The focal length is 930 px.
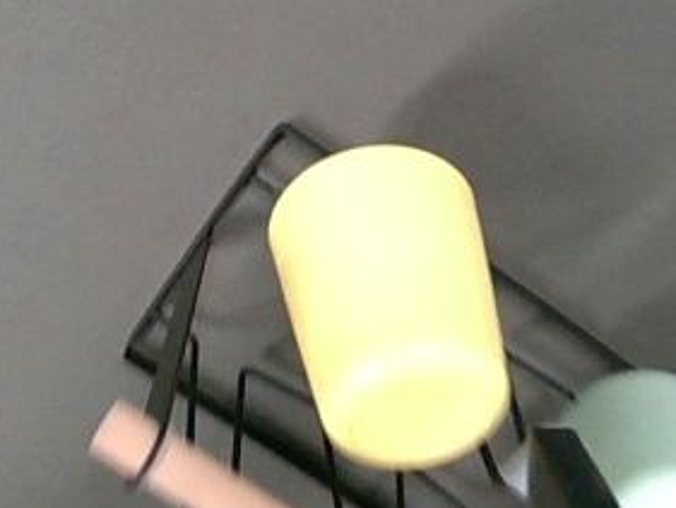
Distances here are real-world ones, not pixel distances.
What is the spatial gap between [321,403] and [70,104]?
0.195 m

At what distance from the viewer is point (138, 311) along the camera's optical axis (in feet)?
1.438

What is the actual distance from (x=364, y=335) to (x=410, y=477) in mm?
216

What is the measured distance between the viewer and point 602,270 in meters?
0.442

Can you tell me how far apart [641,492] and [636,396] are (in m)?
0.067

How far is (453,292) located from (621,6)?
185 mm

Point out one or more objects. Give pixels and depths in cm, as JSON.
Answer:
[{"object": "yellow cup", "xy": [393, 306], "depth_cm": 28.0}]

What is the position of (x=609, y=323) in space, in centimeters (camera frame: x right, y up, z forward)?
(12.8, -3.2, 45.2)

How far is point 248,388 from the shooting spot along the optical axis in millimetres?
454

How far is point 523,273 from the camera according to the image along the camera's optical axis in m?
0.440

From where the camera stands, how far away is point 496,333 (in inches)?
11.78

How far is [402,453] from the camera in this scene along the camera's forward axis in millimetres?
294

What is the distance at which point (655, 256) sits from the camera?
44.1 cm

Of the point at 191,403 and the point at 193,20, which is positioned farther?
the point at 191,403

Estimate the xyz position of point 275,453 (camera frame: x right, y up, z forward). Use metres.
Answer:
(-0.031, -0.096, 0.466)

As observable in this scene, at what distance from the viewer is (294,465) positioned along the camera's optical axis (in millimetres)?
469

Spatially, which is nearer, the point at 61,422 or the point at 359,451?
the point at 359,451

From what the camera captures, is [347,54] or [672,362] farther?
[672,362]
